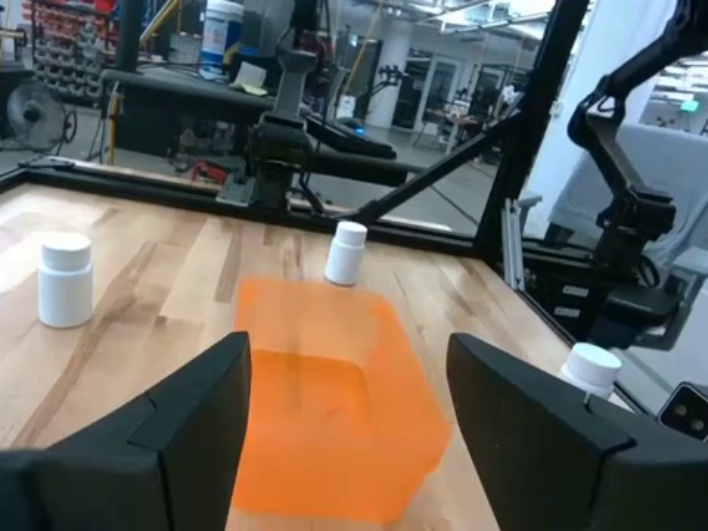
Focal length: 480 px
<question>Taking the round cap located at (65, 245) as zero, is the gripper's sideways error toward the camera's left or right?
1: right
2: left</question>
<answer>1</answer>
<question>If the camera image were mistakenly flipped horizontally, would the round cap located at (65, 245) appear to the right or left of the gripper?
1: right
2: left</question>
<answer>1</answer>
